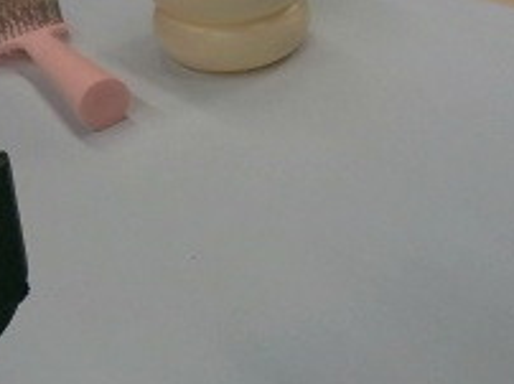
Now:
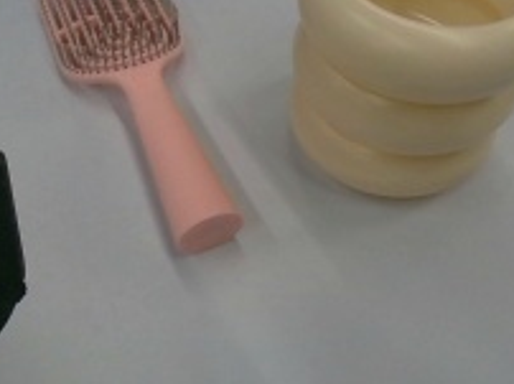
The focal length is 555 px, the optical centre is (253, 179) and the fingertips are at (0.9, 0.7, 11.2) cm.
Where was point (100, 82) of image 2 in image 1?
[3, 51]
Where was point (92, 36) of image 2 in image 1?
out of view
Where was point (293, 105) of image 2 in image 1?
[159, 29]
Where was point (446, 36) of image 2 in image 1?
out of view
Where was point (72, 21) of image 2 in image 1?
out of view
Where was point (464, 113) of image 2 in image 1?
out of view
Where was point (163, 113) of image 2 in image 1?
[54, 49]
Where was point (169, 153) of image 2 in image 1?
[62, 62]
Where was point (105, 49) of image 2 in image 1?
[3, 27]
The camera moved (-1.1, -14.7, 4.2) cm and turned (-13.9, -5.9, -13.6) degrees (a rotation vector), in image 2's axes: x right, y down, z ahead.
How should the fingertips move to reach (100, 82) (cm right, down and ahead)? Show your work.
Match in image 1: (3, 51)
Lens distortion: small
Corrected for the turn = (3, 51) rotated by (13.9, 5.9, 13.6) degrees = (102, -147)
Disparity in y = -147 − 82 = -229 px
Pixels from centre = -147 − 179 = -326 px
Depth = (focal length × move down − pixels from centre × move ahead) ÷ disparity = (555 × (-14.7) − (-326) × 4.2) ÷ (-229) = (-8158.5 − (-1369.2)) ÷ (-229) = -6789.3 ÷ (-229) = 29.6 cm
Right of the camera = (x − centre x) × depth ÷ focal length = (100 − 253) × 29.6 ÷ 555 = -8.2 cm
Down from the camera = (y − centre y) × depth ÷ focal length = (82 − 179) × 29.6 ÷ 555 = -5.2 cm
From the fingertips = (right, down, depth) − fingertips = (-8.2, -5.2, 29.6) − (0.9, 0.7, 11.2) = (-9.1, -5.9, 18.4) cm
Is that point where the fingertips would close? no
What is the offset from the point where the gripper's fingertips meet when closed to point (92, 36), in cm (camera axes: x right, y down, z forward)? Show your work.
Match in image 1: out of view, so can't triangulate
Depth ≈ 31.0 cm
Right of the camera = (x − centre x) × depth ÷ focal length = (92 − 253) × 31.0 ÷ 555 = -9.0 cm
Down from the camera = (y − centre y) × depth ÷ focal length = (36 − 179) × 31.0 ÷ 555 = -8.0 cm
From the fingertips = (right, down, depth) − fingertips = (-9.0, -8.0, 31.0) − (0.9, 0.7, 11.2) = (-9.9, -8.7, 19.8) cm
Is that point where the fingertips would close? no
